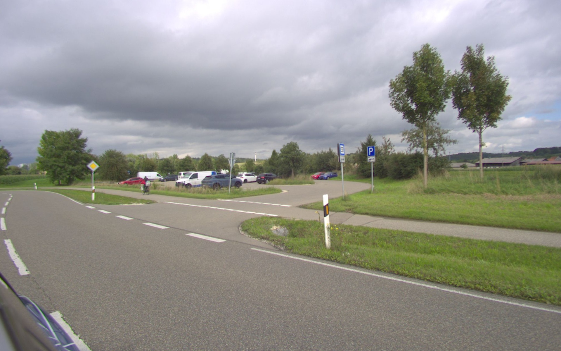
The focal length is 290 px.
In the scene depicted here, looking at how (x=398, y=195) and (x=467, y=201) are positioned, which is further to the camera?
(x=398, y=195)

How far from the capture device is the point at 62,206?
58.3 ft

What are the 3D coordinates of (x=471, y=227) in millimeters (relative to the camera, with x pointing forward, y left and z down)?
(8780, -5873, 1551)

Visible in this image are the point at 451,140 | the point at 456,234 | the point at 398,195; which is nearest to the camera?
the point at 456,234

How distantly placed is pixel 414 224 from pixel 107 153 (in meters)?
77.0

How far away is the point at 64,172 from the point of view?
55.6 metres

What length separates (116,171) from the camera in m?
71.5

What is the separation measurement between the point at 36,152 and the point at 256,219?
66.9 m

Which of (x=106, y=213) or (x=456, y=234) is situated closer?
(x=456, y=234)

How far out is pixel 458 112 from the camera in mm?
17574

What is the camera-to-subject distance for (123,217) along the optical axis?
12233 mm

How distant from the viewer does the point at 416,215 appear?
1064 cm

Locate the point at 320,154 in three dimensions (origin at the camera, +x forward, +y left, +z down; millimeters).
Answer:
(73218, -11216, -4987)

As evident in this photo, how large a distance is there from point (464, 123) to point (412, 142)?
674 cm

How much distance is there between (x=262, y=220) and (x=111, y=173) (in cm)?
7242

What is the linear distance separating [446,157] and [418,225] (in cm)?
1589

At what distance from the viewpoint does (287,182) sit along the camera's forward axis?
37.7m

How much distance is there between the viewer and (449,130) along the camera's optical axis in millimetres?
23650

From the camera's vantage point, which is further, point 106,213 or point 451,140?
point 451,140

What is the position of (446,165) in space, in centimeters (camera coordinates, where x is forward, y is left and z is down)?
(2267, -1325, -65)

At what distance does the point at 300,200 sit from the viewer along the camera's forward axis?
17666 millimetres

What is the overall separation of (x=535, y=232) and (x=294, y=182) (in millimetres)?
29512

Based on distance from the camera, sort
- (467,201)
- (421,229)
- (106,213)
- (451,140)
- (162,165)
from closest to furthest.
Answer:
1. (421,229)
2. (467,201)
3. (106,213)
4. (451,140)
5. (162,165)
